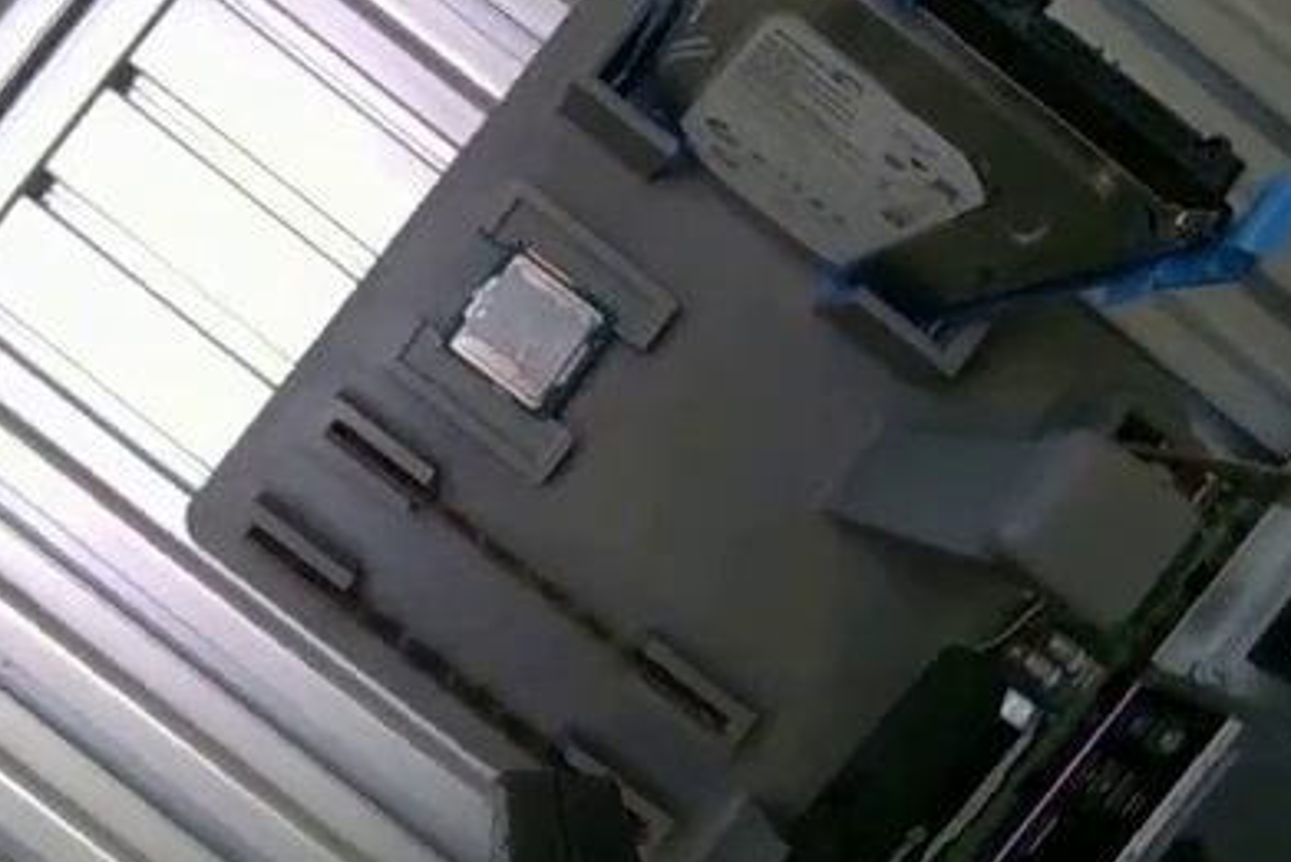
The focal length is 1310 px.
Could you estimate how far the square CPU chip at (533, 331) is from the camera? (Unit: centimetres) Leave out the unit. 35.9
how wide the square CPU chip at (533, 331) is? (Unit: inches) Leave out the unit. 1.4
